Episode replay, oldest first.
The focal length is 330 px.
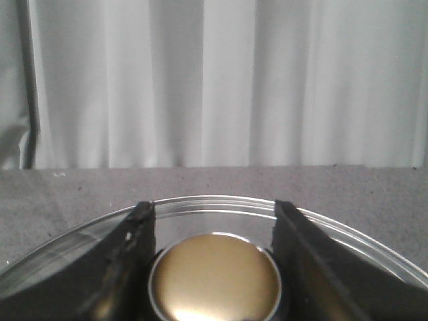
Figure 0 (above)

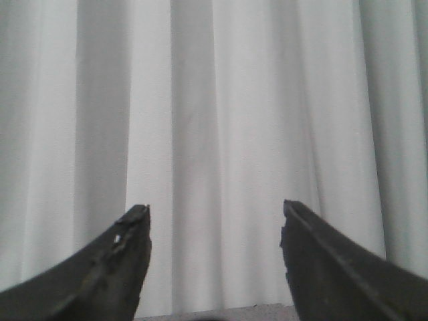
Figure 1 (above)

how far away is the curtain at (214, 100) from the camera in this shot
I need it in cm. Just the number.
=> 63.5
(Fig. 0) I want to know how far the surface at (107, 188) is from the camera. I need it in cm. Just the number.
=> 56.3
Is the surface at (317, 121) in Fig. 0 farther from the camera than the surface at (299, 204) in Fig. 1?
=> yes
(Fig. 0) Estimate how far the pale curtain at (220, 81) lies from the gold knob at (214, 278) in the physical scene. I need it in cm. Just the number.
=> 49.9
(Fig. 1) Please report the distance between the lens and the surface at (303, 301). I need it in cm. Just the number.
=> 9.1
